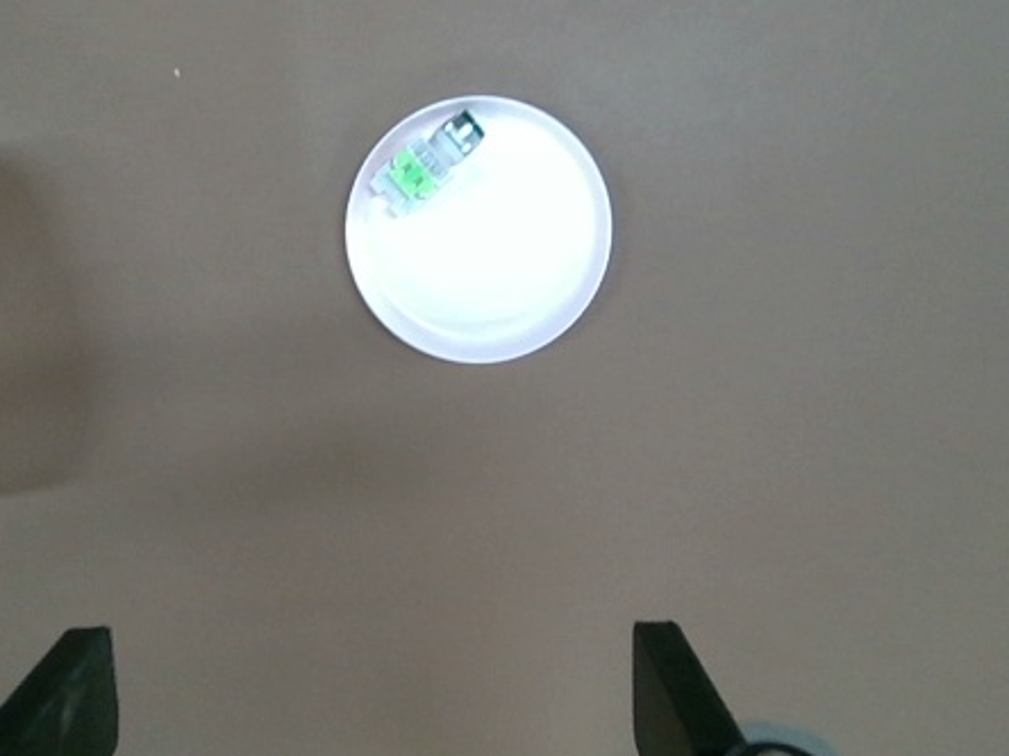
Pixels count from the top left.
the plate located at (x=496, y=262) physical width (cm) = 18.5
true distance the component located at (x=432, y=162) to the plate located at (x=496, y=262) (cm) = 8.7
